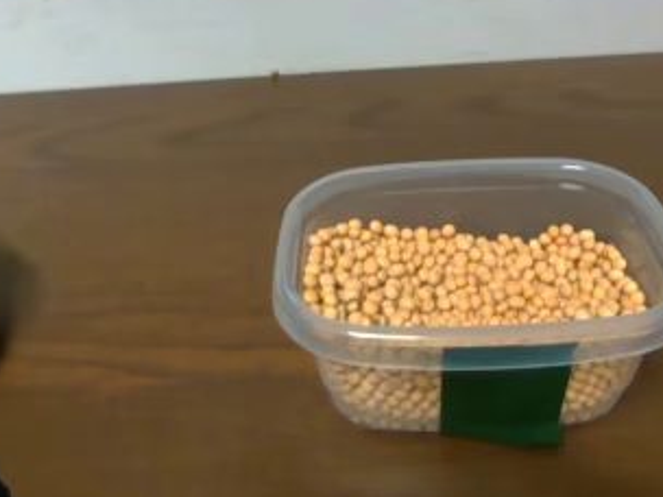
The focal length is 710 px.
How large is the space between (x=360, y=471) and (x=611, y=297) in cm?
12.5

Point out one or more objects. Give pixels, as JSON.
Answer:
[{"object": "clear tub", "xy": [480, 175]}]

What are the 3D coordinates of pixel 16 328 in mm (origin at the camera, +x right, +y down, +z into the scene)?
(-165, 42, 372)

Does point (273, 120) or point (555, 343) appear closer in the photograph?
point (555, 343)

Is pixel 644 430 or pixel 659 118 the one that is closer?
pixel 644 430

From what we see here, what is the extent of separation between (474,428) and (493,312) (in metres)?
0.048

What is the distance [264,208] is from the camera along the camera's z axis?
44.8cm

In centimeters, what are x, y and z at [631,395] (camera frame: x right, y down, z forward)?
(13.1, 6.4, 30.6)

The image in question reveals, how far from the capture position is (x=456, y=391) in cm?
26.5

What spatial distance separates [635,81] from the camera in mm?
554

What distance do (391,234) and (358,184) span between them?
0.028 meters

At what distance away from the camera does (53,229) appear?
44.5 centimetres

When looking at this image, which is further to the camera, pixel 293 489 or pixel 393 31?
pixel 393 31

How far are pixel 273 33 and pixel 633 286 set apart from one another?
1.294ft

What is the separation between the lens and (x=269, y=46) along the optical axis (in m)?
0.594

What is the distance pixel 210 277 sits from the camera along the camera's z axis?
395 millimetres

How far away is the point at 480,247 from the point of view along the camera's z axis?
1.069 feet

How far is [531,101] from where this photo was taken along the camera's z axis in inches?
21.21
